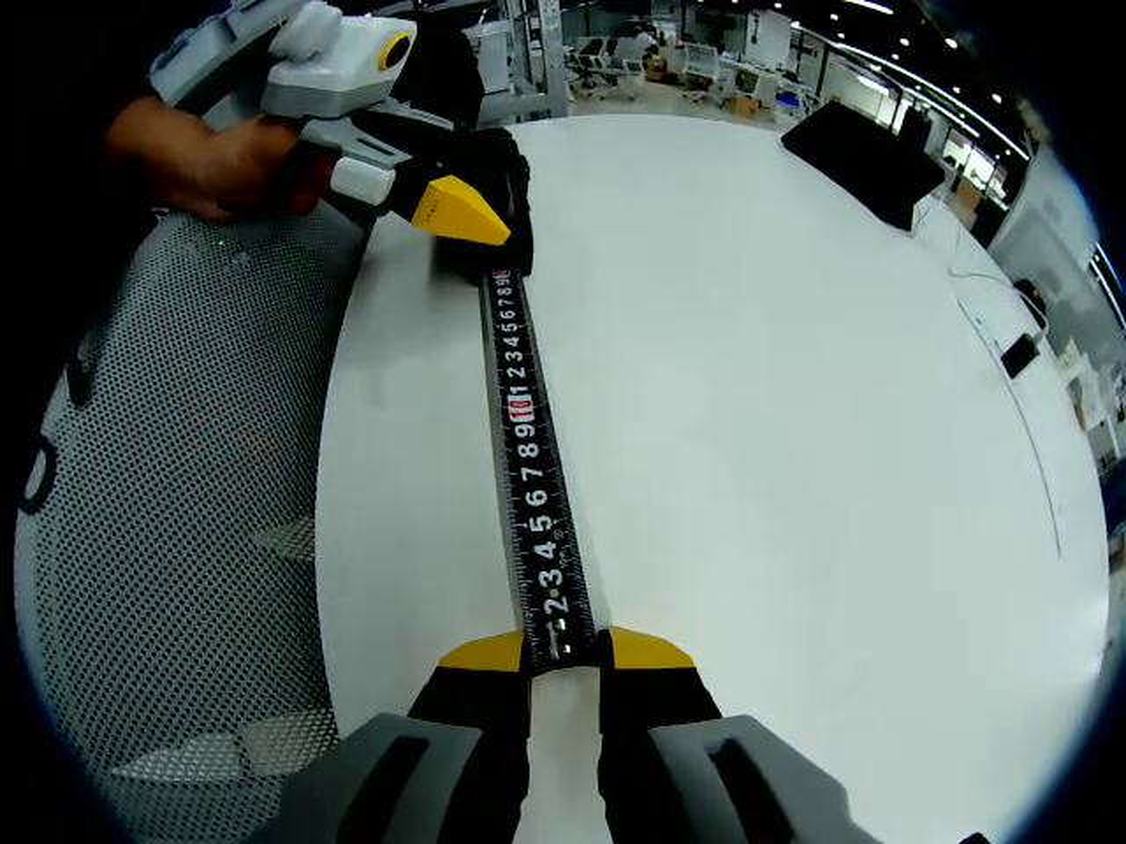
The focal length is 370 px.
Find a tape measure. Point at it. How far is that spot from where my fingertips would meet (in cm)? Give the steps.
Where the fingertips would meet: pixel (577, 615), depth ≈ 12.5 cm
Tape measure: pixel (560, 633), depth ≈ 10.5 cm
Ahead = object depth − fingertip depth = 10.5 − 12.5 = -2.0 cm
Right of the fingertips ≈ -0.6 cm
Down from the fingertips ≈ -0.3 cm
Total distance = √(ahead² + right² + down²) = √((-2.0)² + (-0.6)² + (-0.3)²) = 2.1 cm
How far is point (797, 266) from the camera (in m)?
0.203
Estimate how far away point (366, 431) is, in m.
0.170
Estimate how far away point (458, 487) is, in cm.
15.4
